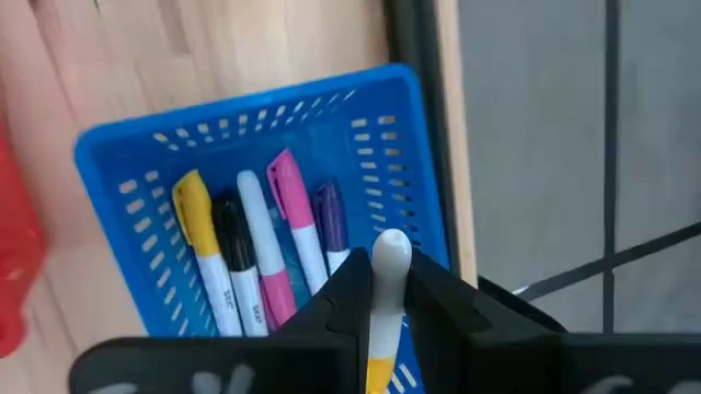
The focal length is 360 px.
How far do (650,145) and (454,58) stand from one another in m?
1.863

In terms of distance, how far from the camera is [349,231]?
19.4 centimetres

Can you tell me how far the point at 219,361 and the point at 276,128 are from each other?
0.460 feet

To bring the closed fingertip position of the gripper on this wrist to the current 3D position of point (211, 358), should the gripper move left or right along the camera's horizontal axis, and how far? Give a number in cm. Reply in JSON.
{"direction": "left", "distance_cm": 2.5}

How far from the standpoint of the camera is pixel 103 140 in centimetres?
10.1

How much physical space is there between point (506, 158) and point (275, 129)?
1.272m

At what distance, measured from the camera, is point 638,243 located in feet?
5.430

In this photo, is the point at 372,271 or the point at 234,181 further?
the point at 234,181

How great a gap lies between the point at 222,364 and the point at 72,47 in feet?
0.528

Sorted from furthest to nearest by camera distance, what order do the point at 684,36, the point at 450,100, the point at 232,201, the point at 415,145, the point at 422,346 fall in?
1. the point at 684,36
2. the point at 450,100
3. the point at 232,201
4. the point at 415,145
5. the point at 422,346

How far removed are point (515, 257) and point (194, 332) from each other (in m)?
1.435

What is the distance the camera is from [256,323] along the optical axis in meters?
0.173

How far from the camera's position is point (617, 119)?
1458 millimetres

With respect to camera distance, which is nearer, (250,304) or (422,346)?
(422,346)

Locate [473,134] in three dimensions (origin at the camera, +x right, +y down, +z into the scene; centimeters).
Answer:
(41.8, -22.2, 121.4)

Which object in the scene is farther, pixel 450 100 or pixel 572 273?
pixel 572 273

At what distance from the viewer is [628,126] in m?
1.486

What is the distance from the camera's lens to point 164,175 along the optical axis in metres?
0.155

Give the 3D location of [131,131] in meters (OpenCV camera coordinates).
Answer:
(-0.064, -0.020, 0.103)

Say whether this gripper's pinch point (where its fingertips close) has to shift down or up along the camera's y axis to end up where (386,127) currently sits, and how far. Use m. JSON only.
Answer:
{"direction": "up", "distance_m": 0.049}

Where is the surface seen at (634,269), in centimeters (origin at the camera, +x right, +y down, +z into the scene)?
(136.0, 34.0, 168.9)

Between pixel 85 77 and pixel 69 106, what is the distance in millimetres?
14

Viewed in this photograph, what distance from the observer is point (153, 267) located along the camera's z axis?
12.6 cm

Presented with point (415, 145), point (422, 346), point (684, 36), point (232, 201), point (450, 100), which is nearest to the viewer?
point (422, 346)

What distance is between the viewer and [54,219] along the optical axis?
147 millimetres

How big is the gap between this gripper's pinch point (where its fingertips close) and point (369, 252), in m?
0.092

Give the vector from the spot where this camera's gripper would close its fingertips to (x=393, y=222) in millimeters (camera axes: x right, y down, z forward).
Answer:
(10, -7, 66)
